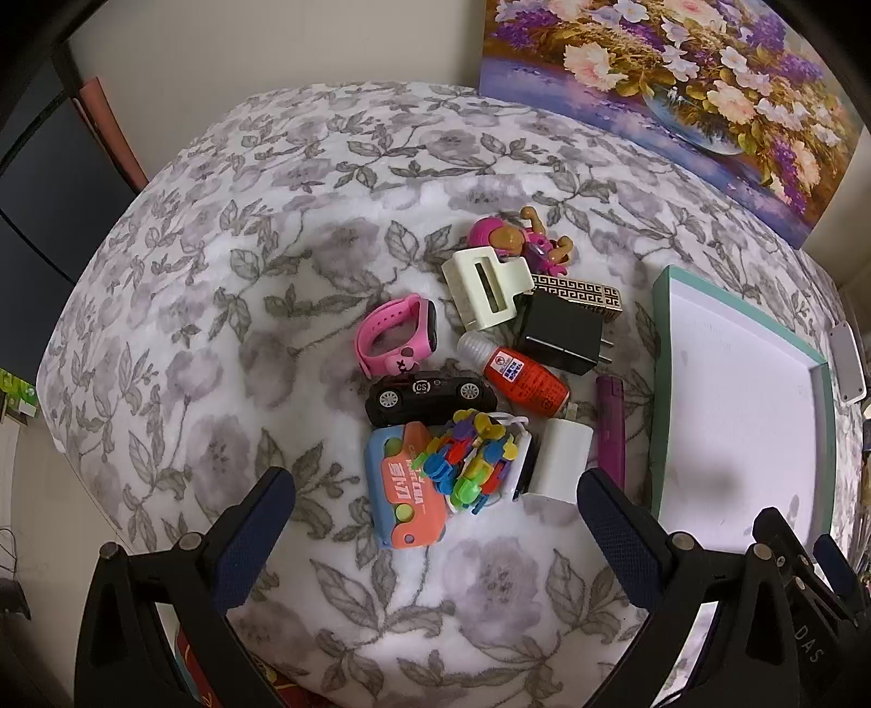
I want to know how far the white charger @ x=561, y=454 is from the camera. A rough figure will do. Roughly 16 centimetres.
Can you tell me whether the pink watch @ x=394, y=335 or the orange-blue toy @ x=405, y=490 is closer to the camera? The orange-blue toy.
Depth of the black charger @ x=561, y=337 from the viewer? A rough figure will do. Roughly 19 centimetres.
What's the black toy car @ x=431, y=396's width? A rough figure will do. Roughly 3 centimetres.
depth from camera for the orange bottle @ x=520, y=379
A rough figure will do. Roughly 20 centimetres.
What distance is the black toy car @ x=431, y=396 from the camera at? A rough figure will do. Roughly 18 centimetres.
